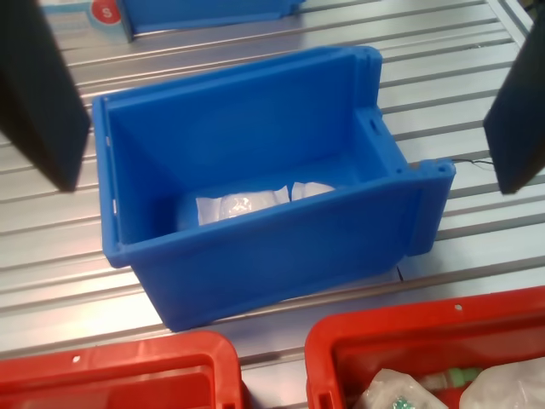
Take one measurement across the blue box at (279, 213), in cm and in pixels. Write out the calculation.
Real span ≈ 18.8 cm
Opposite edges: (247, 64), (298, 295)
Apparent span = √((298 − 247)² + (295 − 64)²) = 237 px
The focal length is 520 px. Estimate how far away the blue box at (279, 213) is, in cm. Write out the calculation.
Depth = focal length × real span ÷ apparent span = 520 × 18.8 ÷ 237 = 41.2 cm
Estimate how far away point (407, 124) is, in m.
0.530
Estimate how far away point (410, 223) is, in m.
0.378
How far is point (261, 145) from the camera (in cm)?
47.2
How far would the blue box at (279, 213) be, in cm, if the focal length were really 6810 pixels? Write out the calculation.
Depth = focal length × real span ÷ apparent span = 6810 × 18.8 ÷ 237 = 540.2 cm
